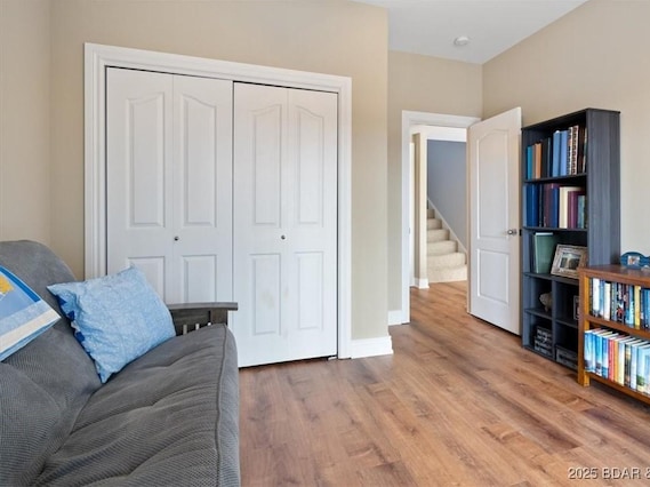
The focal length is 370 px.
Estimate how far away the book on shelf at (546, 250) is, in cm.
295.1
